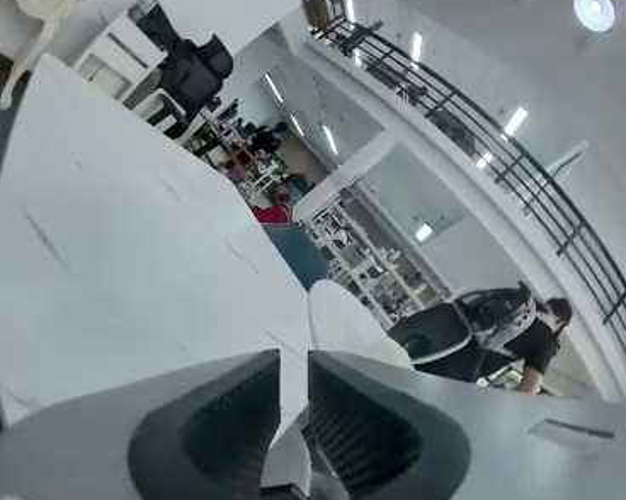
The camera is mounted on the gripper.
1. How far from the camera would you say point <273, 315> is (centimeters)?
43.2 centimeters.
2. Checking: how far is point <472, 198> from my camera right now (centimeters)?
275.5 centimeters.
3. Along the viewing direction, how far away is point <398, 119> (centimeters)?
303.2 centimeters.
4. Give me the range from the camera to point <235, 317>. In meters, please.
0.329 meters.
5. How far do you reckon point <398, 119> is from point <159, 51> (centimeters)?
291.8 centimeters.
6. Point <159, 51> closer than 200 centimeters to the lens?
Yes.
